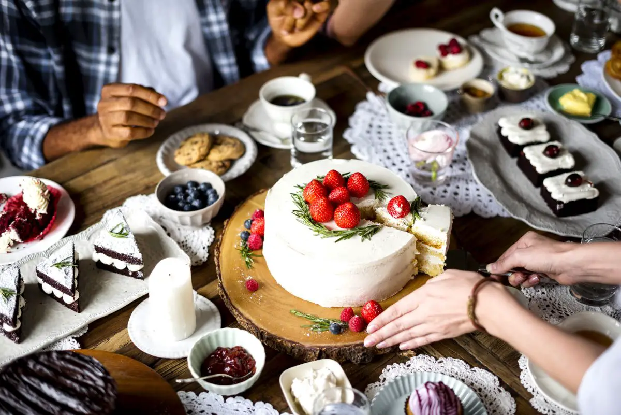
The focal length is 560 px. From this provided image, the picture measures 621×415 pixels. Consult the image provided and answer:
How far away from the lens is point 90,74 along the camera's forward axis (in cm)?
316

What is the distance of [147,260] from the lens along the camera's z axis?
7.43 ft

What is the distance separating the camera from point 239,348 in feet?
6.13

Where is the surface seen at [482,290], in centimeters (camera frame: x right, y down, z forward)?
(54, 26, 176)

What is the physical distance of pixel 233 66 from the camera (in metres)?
3.51

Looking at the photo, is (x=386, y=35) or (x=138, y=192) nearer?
(x=138, y=192)

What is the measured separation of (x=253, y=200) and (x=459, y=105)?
1.33 metres

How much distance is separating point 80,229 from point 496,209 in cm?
182

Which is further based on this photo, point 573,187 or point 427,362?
point 573,187

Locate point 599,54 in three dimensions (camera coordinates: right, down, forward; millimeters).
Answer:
(1722, -911, 3367)

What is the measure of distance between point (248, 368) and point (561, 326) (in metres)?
1.05

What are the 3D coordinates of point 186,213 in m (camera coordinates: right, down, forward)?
(-0.51, 0.03, 2.33)

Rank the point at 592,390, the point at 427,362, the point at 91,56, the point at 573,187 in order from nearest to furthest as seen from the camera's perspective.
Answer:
the point at 592,390 → the point at 427,362 → the point at 573,187 → the point at 91,56

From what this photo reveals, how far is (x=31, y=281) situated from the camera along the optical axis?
2.16 metres

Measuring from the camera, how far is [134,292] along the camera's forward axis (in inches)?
84.0

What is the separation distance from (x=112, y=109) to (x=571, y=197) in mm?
2075

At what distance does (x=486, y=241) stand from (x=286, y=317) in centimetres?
94

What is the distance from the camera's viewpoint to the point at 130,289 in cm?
215

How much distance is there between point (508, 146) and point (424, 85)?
55 cm

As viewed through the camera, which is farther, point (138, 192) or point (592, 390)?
point (138, 192)

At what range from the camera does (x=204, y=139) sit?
269cm

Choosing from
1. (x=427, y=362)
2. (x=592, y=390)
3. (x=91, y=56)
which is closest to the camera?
(x=592, y=390)

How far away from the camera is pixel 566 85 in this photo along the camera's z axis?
3.08 metres
